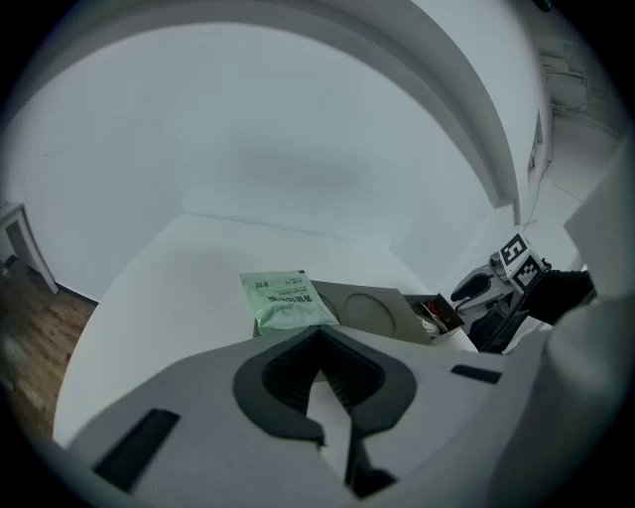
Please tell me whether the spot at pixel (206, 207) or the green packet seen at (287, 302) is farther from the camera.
the spot at pixel (206, 207)
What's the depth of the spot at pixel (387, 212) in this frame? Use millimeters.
538 millimeters
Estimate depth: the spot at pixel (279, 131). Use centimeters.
31.3 centimeters
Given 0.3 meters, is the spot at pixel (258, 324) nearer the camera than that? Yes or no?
yes
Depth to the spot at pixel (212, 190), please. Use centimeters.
35.1 centimeters
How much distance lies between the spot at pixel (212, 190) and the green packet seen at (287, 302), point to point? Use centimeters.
40.0 centimeters
